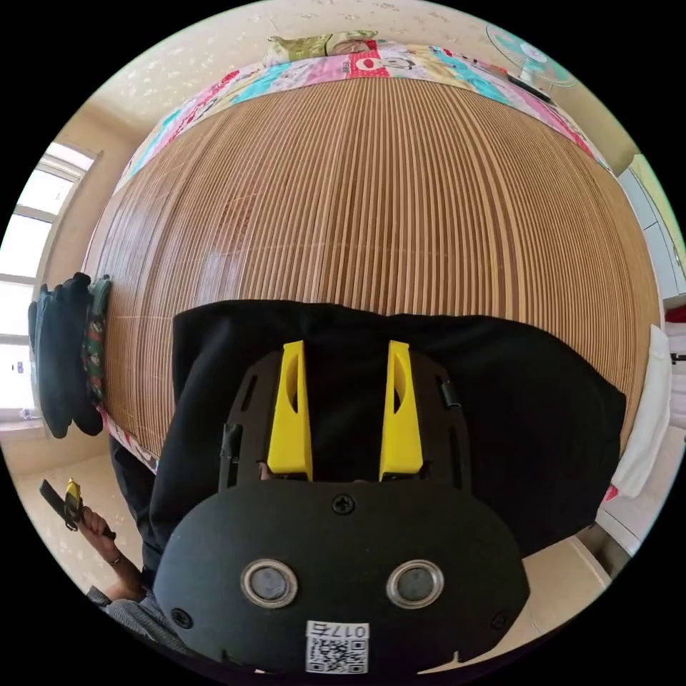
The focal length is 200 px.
Range to the surface at (500, 217)?
Answer: 5.2 inches
How far does the camera sit from the surface at (475, 191)?
Answer: 5.4 inches
I want to know how far the surface at (479, 203) is from the camera.
Answer: 5.3 inches
Is the surface at (328, 511) in excess of 2.4 inches from the lens? Yes or no?
Answer: no
Estimate, in the real 3D scene, the distance from the surface at (475, 305) to the surface at (479, 203).
Answer: 4.3 inches
Which sits further from the lens, the surface at (465, 190) or the surface at (309, 509)?
Answer: the surface at (465, 190)
